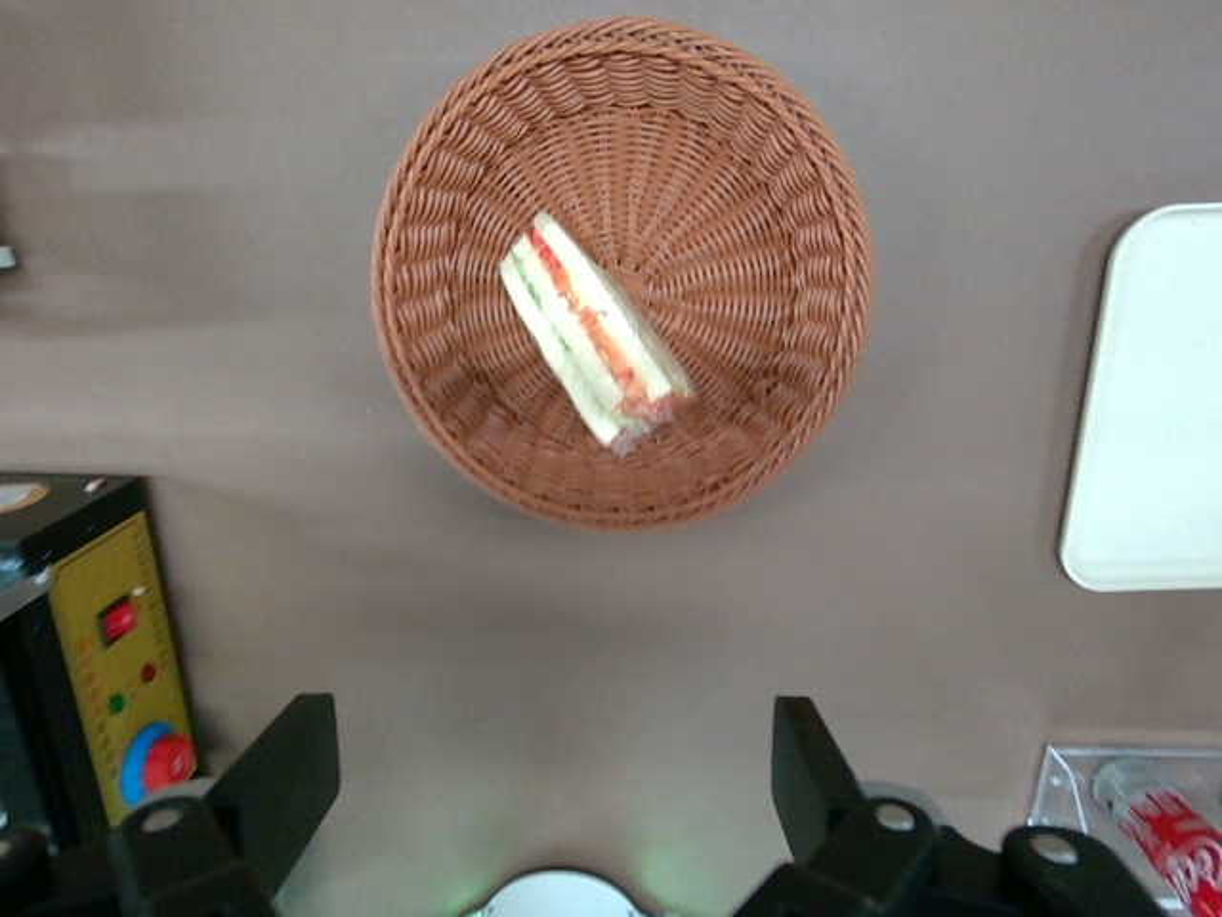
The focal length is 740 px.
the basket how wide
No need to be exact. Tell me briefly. Approximately 293 mm.
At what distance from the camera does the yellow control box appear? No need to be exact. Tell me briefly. It's roughly 502 mm from the lens.
